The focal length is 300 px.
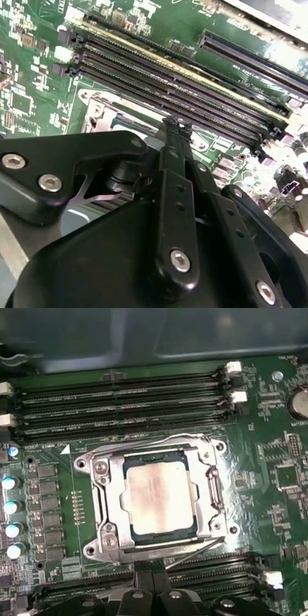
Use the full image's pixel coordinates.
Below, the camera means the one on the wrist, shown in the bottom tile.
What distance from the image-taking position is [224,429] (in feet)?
0.691

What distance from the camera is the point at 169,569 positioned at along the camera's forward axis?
19.2 cm

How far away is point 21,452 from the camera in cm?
18.6

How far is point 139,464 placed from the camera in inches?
7.60

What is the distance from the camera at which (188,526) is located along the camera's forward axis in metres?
0.191

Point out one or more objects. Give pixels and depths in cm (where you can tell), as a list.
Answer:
- cpu cover [100, 498]: 18.8 cm
- thin wire locking lever [182, 435]

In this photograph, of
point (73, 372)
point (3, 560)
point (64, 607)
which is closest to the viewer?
point (64, 607)

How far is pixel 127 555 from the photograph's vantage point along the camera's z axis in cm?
18.9

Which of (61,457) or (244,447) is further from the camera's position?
(244,447)

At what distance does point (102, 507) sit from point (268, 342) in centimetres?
15.7

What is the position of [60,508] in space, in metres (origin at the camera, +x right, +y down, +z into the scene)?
(-0.059, 0.029, 0.187)

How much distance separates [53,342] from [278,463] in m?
0.166

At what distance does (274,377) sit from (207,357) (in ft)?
0.168

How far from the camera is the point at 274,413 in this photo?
0.218 metres

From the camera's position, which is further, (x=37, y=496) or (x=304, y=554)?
(x=304, y=554)

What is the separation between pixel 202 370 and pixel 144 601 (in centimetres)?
16.0

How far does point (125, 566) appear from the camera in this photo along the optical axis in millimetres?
189

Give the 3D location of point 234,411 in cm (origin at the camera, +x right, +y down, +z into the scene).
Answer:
(5.2, -3.3, 19.9)
